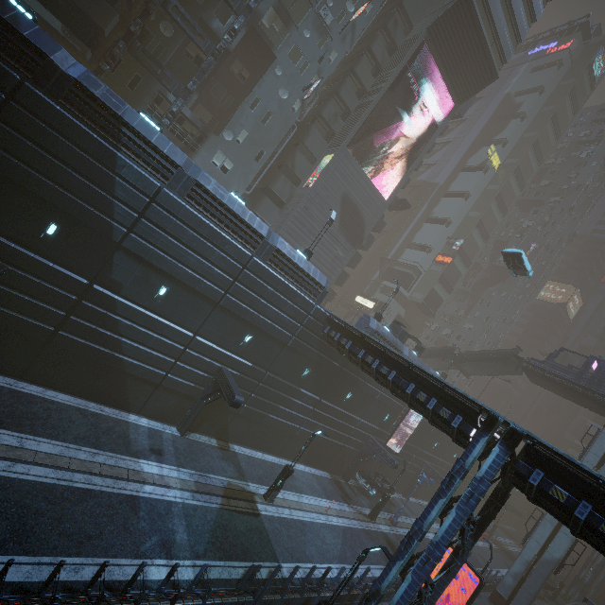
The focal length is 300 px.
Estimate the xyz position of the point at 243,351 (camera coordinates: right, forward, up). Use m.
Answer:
(-4.00, 20.47, -3.29)

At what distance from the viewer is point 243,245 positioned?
19.3 metres

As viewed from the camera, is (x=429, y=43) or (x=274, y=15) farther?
(x=429, y=43)

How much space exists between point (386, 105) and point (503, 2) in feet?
64.3

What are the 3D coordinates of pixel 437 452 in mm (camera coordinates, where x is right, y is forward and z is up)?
(16797, 37719, -18683)

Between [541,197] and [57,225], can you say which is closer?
[57,225]

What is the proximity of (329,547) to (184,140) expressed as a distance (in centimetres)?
3275

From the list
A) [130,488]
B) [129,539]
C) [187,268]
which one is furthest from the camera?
[187,268]

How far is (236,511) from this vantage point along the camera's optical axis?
16406 mm

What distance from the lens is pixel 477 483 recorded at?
11.7m

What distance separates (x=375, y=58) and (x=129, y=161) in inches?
1255

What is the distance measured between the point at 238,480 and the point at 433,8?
4944 centimetres

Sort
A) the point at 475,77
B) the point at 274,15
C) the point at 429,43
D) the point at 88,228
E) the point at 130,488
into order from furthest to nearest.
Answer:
the point at 475,77 > the point at 429,43 > the point at 274,15 > the point at 88,228 > the point at 130,488

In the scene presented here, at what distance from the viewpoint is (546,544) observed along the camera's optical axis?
83.0 ft

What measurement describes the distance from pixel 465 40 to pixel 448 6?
3598 millimetres

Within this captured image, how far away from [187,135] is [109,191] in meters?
14.6

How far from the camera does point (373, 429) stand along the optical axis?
29734 millimetres

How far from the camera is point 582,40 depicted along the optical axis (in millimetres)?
57531

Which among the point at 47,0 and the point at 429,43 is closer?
the point at 47,0

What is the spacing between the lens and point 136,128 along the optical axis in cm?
1445

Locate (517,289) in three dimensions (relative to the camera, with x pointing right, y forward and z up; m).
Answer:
(44.23, 62.22, 2.62)

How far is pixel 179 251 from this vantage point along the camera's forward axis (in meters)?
16.5

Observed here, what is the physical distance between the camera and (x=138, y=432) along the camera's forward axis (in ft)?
55.9
